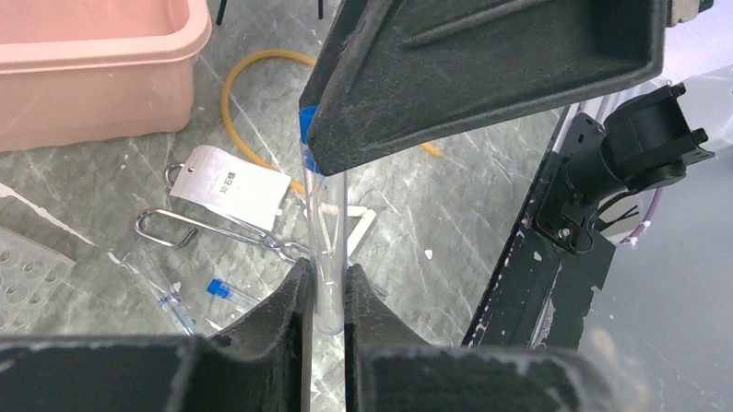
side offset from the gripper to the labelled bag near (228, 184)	left 4 inches
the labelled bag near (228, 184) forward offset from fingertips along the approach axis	7 inches
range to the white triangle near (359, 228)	15 inches
